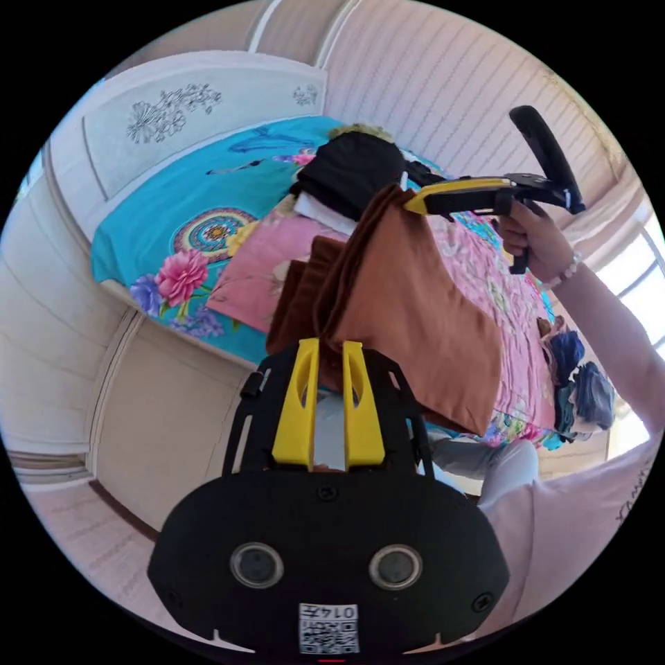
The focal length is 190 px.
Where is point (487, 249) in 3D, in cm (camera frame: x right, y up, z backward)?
(75.1, 44.1, -72.0)

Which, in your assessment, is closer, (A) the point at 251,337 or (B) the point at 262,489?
(B) the point at 262,489

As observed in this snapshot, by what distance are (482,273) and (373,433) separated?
2.885 ft

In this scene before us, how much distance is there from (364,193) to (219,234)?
0.35 metres

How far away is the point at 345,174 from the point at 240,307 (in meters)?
0.38

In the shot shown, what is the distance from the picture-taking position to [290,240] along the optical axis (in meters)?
0.38

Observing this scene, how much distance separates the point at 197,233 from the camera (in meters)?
0.35

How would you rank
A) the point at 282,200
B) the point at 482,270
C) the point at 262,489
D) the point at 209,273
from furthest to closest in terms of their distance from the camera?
the point at 482,270 > the point at 282,200 > the point at 209,273 > the point at 262,489

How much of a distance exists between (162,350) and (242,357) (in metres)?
0.78

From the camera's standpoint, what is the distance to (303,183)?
34.3 cm

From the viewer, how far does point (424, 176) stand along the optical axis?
83.0 centimetres

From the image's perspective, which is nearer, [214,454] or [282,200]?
[282,200]

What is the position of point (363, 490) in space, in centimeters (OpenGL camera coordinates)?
(0.8, -4.4, -4.6)

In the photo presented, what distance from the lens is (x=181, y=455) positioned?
0.63 metres

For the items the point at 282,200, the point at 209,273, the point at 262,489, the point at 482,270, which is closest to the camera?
the point at 262,489

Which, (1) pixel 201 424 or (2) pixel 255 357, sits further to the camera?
(1) pixel 201 424

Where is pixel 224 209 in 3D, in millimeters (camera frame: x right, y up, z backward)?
(-289, 339, -392)

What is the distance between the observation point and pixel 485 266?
0.66 meters

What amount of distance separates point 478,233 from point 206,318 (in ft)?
4.28

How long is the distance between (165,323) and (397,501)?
477 millimetres

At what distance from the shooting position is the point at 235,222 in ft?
1.27

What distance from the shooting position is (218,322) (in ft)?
1.11

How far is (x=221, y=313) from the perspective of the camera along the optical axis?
0.32 meters
